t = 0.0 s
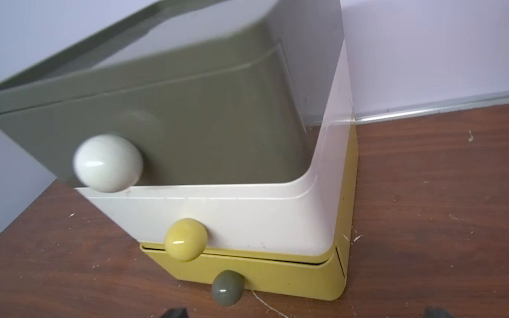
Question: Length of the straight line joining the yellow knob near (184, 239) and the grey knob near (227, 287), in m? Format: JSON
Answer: {"answer_m": 0.07}

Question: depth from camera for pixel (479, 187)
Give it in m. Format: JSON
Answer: {"answer_m": 0.24}

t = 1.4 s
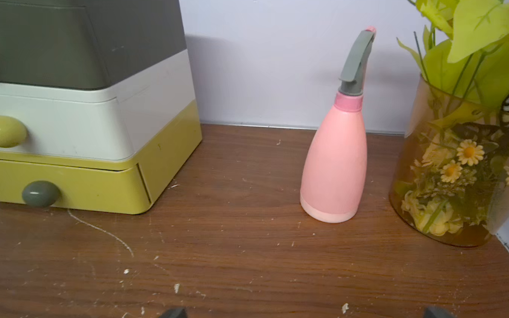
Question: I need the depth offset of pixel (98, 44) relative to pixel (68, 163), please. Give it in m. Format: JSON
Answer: {"answer_m": -0.05}

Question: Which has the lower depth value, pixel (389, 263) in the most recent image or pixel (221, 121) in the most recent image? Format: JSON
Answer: {"answer": "pixel (389, 263) in the most recent image"}

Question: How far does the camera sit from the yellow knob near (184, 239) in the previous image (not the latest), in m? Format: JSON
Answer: {"answer_m": 0.18}

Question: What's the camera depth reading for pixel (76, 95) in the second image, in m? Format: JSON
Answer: {"answer_m": 0.27}

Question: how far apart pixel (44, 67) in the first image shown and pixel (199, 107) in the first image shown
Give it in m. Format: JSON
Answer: {"answer_m": 0.15}

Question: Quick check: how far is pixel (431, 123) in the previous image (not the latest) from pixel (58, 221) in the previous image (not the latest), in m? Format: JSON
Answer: {"answer_m": 0.65}

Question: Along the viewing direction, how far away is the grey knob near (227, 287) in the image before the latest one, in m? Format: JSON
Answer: {"answer_m": 0.22}

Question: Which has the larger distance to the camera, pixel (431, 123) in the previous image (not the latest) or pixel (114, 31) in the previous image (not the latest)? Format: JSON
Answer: {"answer": "pixel (431, 123) in the previous image (not the latest)"}

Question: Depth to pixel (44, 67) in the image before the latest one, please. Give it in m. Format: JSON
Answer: {"answer_m": 0.21}

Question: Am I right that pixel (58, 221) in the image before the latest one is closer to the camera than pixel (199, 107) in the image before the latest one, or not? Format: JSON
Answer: {"answer": false}

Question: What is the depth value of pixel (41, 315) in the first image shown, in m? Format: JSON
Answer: {"answer_m": 0.36}

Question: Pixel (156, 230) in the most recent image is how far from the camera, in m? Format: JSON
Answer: {"answer_m": 0.33}

